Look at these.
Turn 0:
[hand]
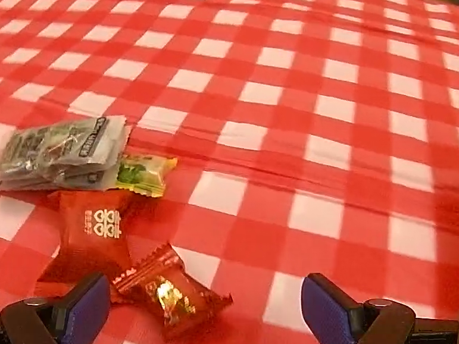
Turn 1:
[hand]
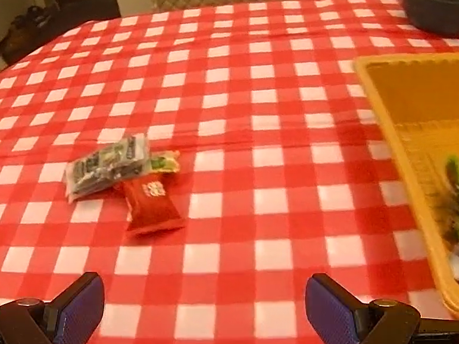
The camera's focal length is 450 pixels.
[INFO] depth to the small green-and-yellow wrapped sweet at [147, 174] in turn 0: 23.6 cm.
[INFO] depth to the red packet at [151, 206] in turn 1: 36.4 cm.
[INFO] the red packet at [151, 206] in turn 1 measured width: 3.8 cm.
